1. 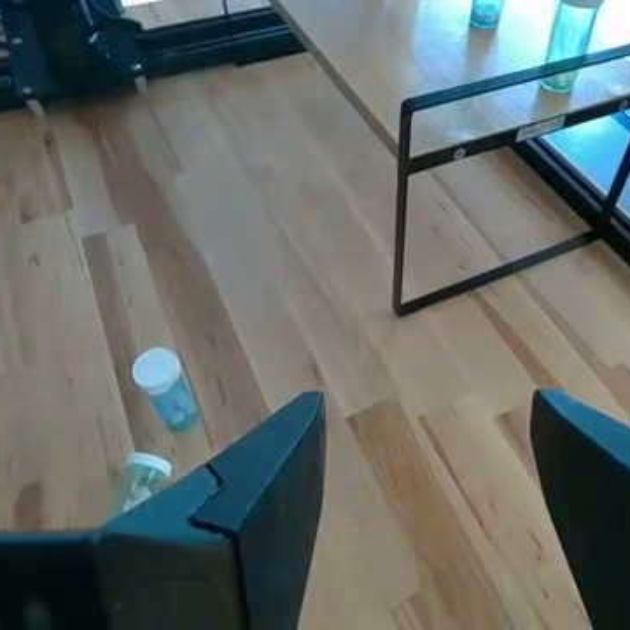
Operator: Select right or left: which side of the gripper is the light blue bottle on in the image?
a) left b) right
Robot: a
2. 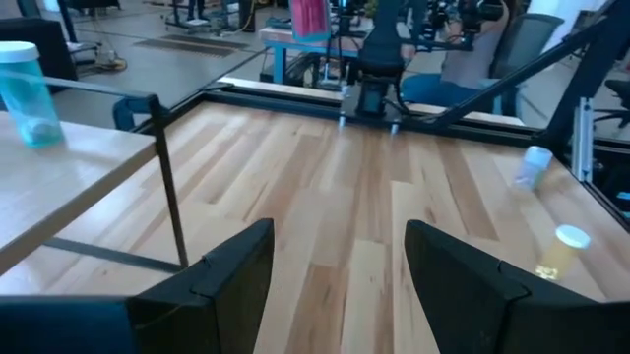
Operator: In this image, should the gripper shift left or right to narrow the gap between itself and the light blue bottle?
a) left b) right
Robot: a
